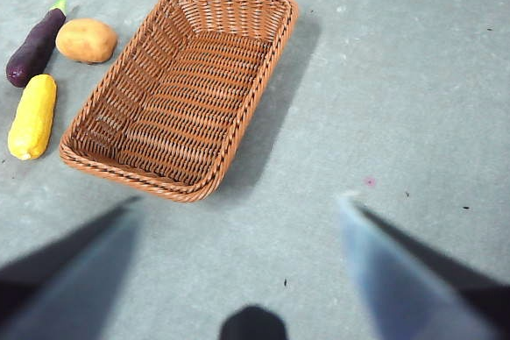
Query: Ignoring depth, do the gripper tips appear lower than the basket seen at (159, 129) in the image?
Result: yes
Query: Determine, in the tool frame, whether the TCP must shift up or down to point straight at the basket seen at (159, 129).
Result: down
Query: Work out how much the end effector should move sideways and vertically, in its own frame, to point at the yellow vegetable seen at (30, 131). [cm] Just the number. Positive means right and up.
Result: [-26.5, -10.6]
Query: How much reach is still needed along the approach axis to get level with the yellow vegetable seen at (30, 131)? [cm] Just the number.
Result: 33.4
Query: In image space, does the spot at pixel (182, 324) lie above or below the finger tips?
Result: below
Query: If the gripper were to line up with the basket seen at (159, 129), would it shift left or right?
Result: left
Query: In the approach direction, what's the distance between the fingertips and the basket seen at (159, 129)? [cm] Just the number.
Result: 33.4
